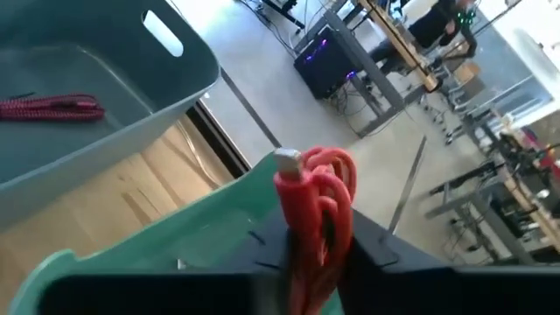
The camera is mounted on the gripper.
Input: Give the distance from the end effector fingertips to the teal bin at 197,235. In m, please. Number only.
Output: 0.238
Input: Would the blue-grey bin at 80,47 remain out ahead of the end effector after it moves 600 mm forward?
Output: No
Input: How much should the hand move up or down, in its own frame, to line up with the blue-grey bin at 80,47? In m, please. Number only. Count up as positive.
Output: 0.061
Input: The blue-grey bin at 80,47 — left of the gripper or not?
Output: Yes
